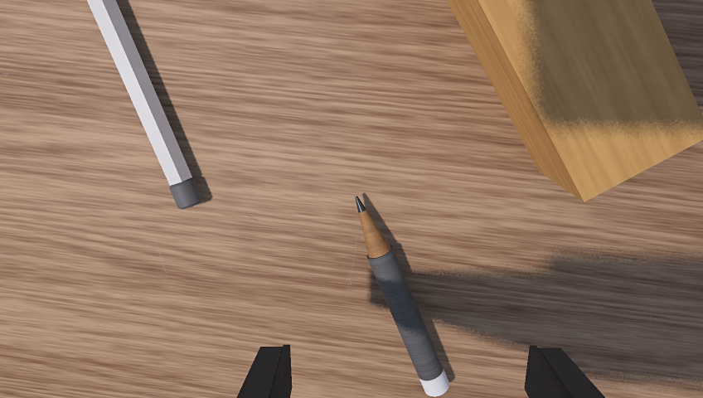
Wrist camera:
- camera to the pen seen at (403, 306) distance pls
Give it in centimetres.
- 17.1 centimetres.
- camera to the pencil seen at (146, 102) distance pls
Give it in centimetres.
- 15.8 centimetres.
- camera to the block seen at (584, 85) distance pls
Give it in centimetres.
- 11.9 centimetres.
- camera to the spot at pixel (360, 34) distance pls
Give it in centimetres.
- 15.6 centimetres.
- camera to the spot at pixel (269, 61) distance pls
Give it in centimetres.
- 16.0 centimetres.
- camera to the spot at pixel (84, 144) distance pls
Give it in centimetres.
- 17.3 centimetres.
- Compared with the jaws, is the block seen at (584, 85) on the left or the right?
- Right.
